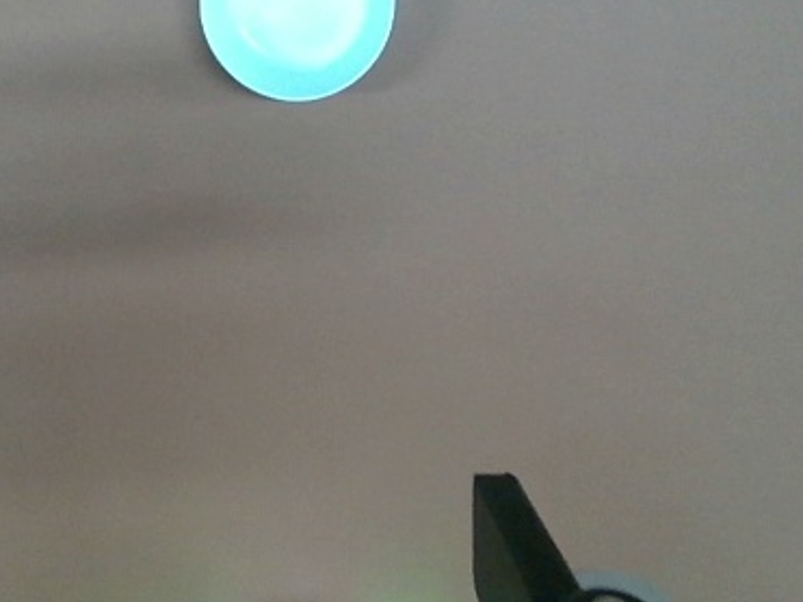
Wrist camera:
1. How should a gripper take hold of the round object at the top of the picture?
Grip it gently by the rim.
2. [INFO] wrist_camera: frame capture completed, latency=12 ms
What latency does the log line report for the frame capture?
The log line reports a latency of 12 ms.
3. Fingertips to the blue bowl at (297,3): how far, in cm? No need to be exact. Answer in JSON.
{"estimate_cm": 43}
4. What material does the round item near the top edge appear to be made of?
It appears to be made of plastic.
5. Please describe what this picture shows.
A light blue round dish, partly cut off by the top edge, rests on a plain greyish-brown surface, with a dark gripper part visible at the bottom.
